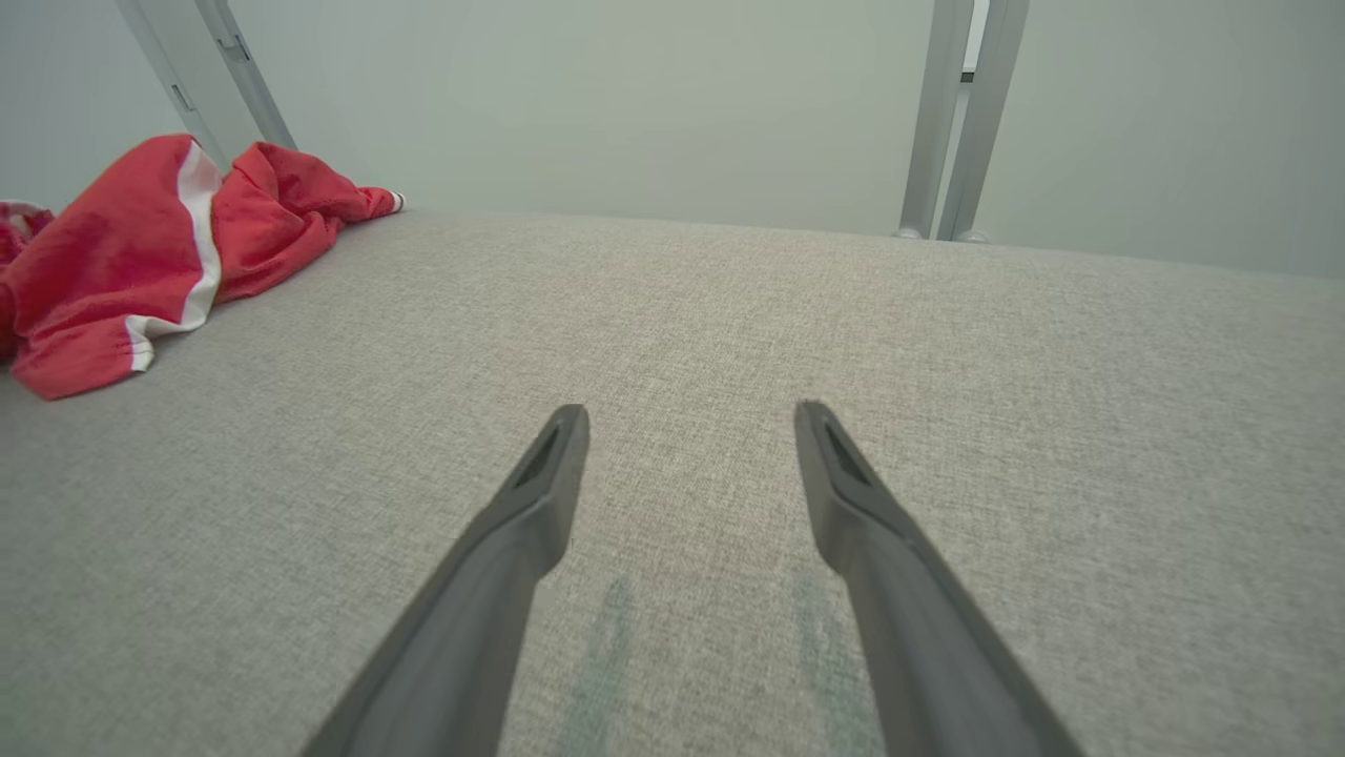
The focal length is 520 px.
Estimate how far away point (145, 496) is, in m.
0.185
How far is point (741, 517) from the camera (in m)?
0.148
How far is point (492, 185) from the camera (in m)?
0.765
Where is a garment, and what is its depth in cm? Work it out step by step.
Pixel: (106, 263)
Opposite edges: (143, 143), (212, 307)
Apparent size = √((212 − 143)² + (307 − 143)²) = 178 px
Physical size ≈ 9.6 cm
Distance = focal length × physical size / apparent size = 520 × 9.6 / 178 = 28.0 cm
